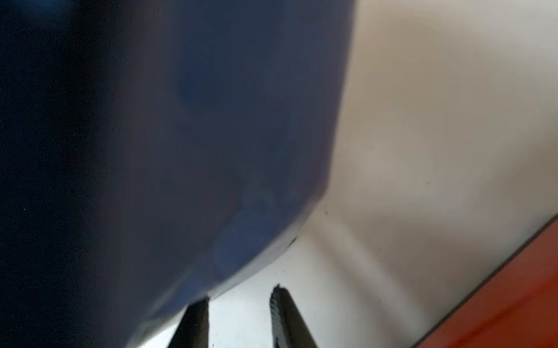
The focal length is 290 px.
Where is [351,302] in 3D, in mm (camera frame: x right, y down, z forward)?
(37, 64, 170)

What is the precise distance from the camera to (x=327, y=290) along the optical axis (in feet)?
0.566

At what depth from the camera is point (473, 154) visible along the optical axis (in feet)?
0.627

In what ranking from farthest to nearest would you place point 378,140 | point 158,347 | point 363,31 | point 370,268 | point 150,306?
1. point 363,31
2. point 378,140
3. point 370,268
4. point 150,306
5. point 158,347

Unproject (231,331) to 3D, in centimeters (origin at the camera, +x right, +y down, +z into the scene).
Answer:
(-2.8, 8.3, 16.8)

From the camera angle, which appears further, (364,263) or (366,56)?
(366,56)

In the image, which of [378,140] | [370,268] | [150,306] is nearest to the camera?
[150,306]

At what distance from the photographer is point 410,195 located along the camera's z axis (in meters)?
0.186

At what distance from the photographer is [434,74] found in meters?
0.211

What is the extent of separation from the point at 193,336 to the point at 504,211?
7.02 inches

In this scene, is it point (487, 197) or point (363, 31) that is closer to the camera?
point (487, 197)

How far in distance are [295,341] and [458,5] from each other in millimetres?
254

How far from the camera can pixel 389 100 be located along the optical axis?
207 millimetres

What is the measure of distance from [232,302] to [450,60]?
0.209 m

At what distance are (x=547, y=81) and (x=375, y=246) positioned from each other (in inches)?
5.84

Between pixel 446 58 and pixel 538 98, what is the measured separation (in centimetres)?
5.5

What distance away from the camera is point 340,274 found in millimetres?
175

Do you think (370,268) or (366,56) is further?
(366,56)

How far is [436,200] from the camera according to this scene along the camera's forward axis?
0.603ft

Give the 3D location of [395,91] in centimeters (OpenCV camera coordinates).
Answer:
(7.9, -5.4, 20.8)

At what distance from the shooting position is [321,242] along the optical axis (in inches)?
7.12

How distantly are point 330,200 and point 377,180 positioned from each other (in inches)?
1.20

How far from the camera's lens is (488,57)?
0.695ft
